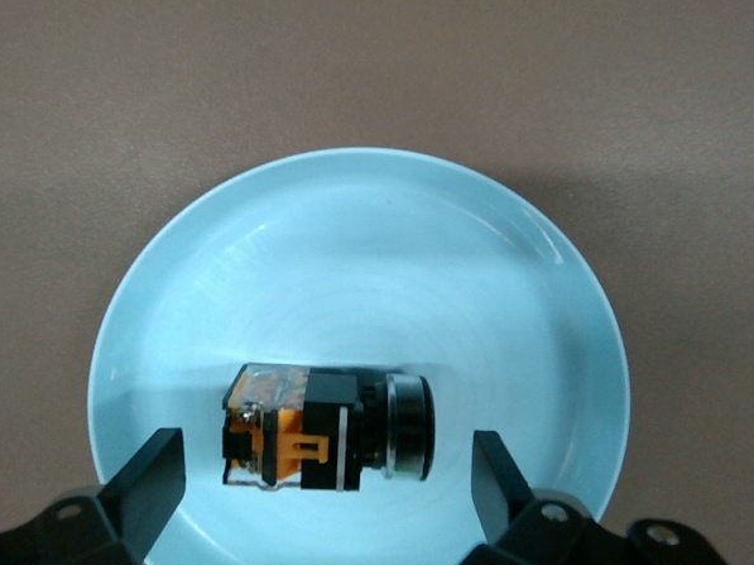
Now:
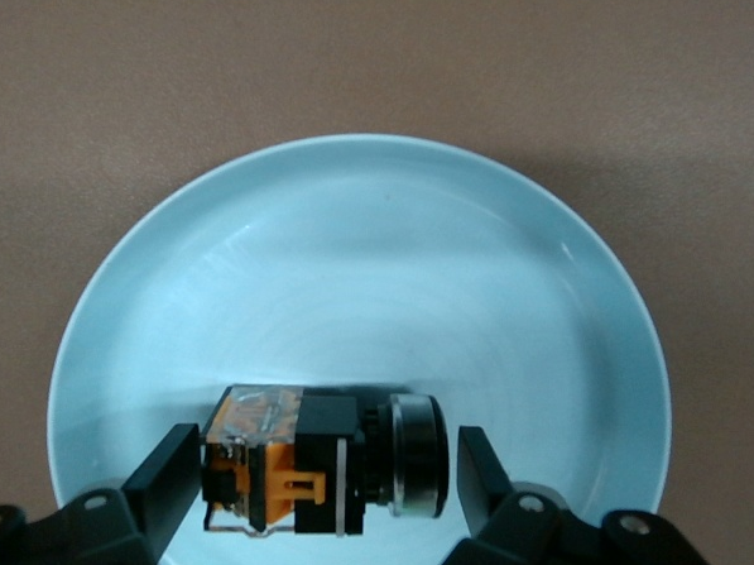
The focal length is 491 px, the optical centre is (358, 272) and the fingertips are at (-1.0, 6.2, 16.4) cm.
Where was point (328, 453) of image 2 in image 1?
[331, 420]
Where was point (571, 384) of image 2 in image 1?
[547, 373]
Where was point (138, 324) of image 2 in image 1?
[168, 307]
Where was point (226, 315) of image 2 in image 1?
[244, 301]
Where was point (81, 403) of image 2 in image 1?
[117, 375]
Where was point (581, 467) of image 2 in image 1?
[554, 444]
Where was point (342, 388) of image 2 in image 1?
[344, 369]
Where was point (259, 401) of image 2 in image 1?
[271, 376]
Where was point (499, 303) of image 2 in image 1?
[486, 300]
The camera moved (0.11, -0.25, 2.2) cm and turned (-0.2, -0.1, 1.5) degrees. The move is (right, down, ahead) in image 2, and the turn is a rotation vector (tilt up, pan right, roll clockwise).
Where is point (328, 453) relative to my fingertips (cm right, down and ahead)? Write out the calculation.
Match in image 1: (331, 420)
Lens distortion: small
Without the rotation = (331, 420) rotated by (0.2, 0.1, -1.5) degrees = (336, 419)
Parallax in y = 419 - 453 = -34 px
Pixels from centre = 419 - 272 = 147 px
Depth = (focal length * move down - pixels from centre * move ahead) / parallax = (491 * (-0.25) - 147 * 2.2) / (-34) = (-122.75 - 323.4) / (-34) = -446.15 / (-34) = 13.1 cm
Right of the camera = (x - centre x) * depth / focal length = (328 - 358) * 13.1 / 491 = -0.8 cm
Down from the camera = (y - centre y) * depth / focal length = (453 - 272) * 13.1 / 491 = 4.8 cm
From the fingertips = (right, down, depth) - fingertips = (-0.8, 4.8, 13.1) - (-1.0, 6.2, 16.4) = (0.2, -1.4, -3.3) cm
Would the fingertips close on that exact spot? maybe
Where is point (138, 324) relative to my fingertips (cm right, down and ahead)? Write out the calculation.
Match in image 1: (168, 307)
Lens distortion: small
Without the rotation = (168, 307) rotated by (0.2, 0.1, -1.5) degrees = (170, 310)
Parallax in x = 170 - 138 = 32 px
Pixels from centre = 170 - 358 = -188 px
Depth = (focal length * move right - pixels from centre * move ahead) / parallax = (491 * 0.11 - (-188) * 2.2) / 32 = (54.01 - (-413.6)) / 32 = 467.61 / 32 = 14.6 cm
Right of the camera = (x - centre x) * depth / focal length = (138 - 358) * 14.6 / 491 = -6.5 cm
Down from the camera = (y - centre y) * depth / focal length = (324 - 272) * 14.6 / 491 = 1.5 cm
From the fingertips = (right, down, depth) - fingertips = (-6.5, 1.5, 14.6) - (-1.0, 6.2, 16.4) = (-5.5, -4.7, -1.8) cm
Would the fingertips close on that exact spot? no
